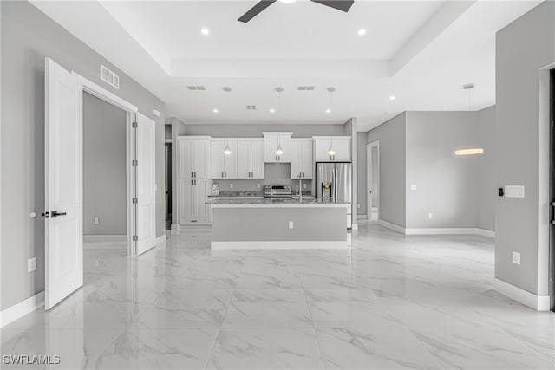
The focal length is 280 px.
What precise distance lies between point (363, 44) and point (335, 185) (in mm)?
3957

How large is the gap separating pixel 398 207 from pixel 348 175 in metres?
1.51

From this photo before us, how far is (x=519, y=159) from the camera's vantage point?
9.64ft

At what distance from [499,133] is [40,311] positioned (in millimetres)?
5113

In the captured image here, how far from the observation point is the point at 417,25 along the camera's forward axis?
365 centimetres

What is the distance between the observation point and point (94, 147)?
5926mm

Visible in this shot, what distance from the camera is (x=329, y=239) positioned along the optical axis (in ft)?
18.0

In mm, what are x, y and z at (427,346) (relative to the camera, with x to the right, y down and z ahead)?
(1112, 1199, 2115)

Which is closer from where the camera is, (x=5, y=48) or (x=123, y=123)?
(x=5, y=48)

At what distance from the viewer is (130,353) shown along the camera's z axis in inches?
79.6

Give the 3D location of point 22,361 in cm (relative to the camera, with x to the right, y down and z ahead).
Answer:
(-174, 121, 194)

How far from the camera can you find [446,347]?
2111mm

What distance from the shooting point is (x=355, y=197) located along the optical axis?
24.7 feet

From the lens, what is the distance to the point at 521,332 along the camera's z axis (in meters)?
2.33

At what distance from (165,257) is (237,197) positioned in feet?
11.7

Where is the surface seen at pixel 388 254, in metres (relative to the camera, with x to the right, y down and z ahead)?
(1.95, 1.22, 4.99)

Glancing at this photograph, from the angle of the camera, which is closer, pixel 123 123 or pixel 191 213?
pixel 123 123

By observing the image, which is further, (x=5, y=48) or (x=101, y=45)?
(x=101, y=45)

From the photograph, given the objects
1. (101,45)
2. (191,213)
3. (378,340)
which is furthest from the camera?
(191,213)

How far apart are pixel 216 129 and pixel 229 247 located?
4.19 meters

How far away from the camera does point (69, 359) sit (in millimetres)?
1971

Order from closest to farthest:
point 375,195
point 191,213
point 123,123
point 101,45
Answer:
point 101,45, point 123,123, point 191,213, point 375,195

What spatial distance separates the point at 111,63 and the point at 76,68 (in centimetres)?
81
